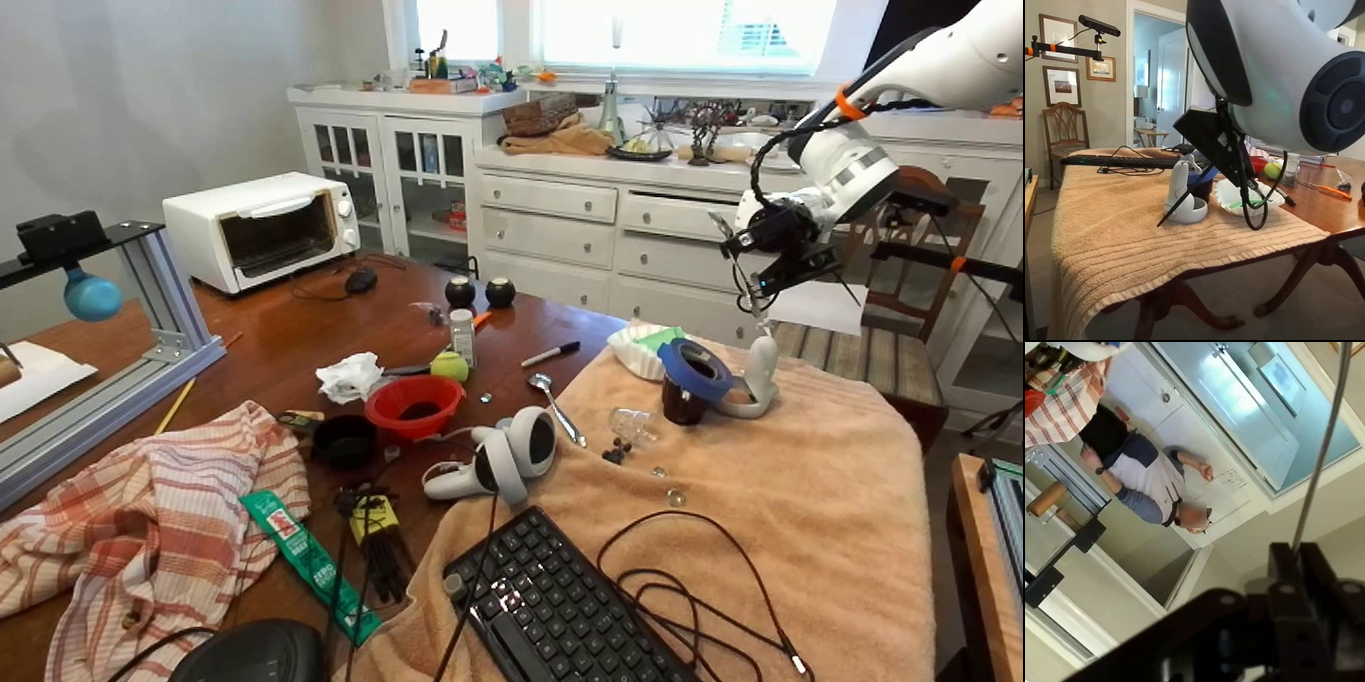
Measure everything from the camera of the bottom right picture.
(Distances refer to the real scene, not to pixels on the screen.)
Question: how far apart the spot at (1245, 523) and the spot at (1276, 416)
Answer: about 1.01 meters

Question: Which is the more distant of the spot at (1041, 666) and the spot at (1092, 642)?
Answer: the spot at (1041, 666)

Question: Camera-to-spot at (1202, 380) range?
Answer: about 3.41 meters

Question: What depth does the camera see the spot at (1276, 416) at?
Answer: about 3.76 meters

